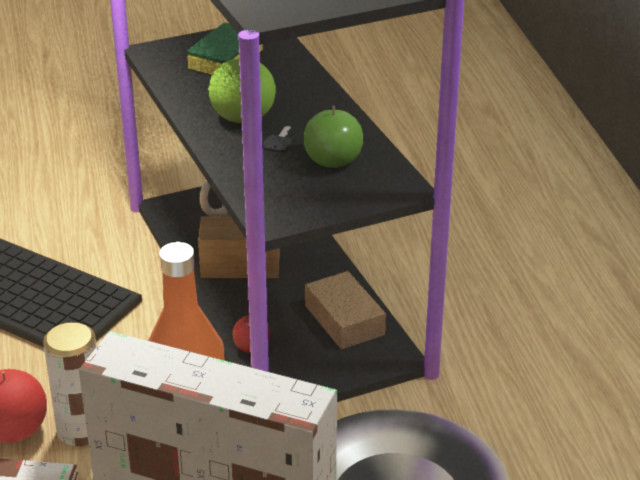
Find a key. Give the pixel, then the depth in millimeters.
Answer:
(278, 142), 1510 millimeters

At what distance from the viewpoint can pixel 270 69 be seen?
1.653 meters

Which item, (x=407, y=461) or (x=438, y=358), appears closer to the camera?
(x=407, y=461)

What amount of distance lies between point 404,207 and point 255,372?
341mm

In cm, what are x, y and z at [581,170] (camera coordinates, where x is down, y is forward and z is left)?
(-9.7, 191.9, -36.4)

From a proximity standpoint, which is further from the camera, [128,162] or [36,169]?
[36,169]

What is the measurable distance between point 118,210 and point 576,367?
64.6 centimetres

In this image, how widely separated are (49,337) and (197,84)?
37.7cm

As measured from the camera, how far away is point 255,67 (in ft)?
4.065

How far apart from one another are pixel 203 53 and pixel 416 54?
64.1 centimetres

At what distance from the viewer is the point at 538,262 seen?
5.720 feet

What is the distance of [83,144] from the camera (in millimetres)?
1975

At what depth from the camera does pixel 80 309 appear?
164.3 cm

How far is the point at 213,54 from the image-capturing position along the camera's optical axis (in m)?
1.630

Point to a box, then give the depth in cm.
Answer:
[345, 310], 159.1 cm

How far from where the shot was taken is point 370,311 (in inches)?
62.58

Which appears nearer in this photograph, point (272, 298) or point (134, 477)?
point (134, 477)

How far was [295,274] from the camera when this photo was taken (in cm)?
170.2

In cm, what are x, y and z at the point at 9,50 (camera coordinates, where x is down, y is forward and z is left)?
(-30.3, 220.9, 49.7)
